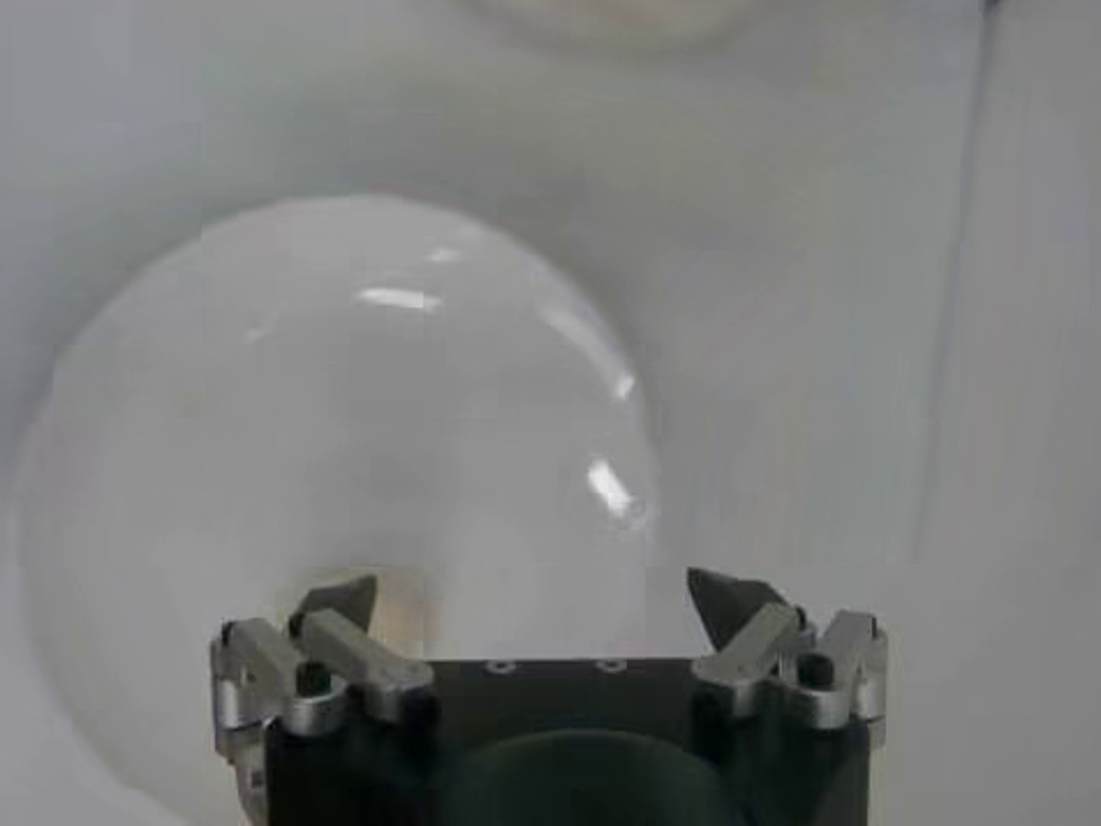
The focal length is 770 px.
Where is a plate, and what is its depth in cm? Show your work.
Position in the image: (336, 463)
Endpoints: (29, 593), (632, 370)
Apparent size = sqrt((632 - 29)**2 + (593 - 370)**2) = 643 px
Real size ~ 30.5 cm
Distance = focal length * real size / apparent size = 770 * 30.5 / 643 = 36.5 cm
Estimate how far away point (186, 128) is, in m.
0.355
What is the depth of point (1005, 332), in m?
0.516
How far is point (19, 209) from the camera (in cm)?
33.4
